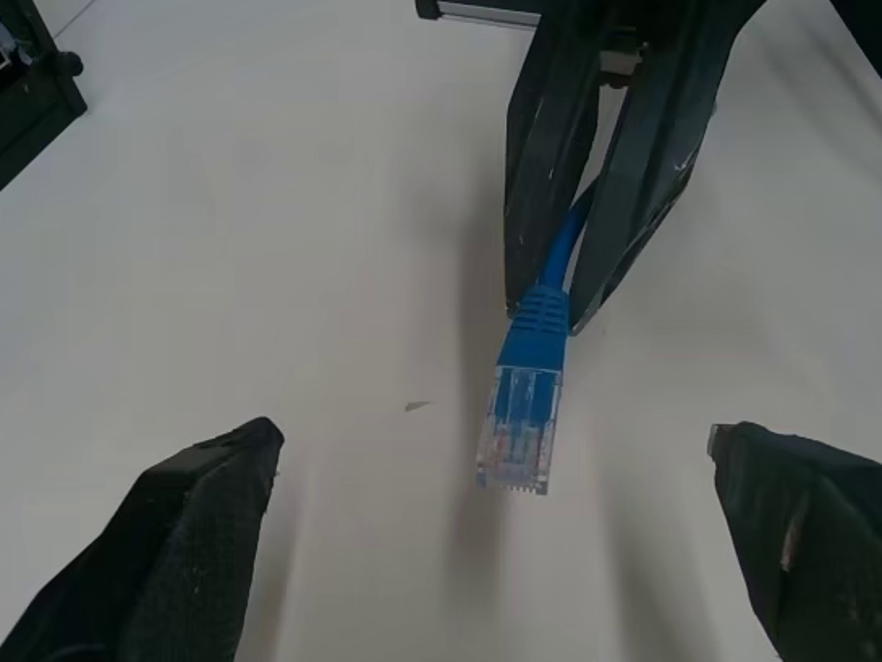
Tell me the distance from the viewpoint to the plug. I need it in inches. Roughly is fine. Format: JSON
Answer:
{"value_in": 4}
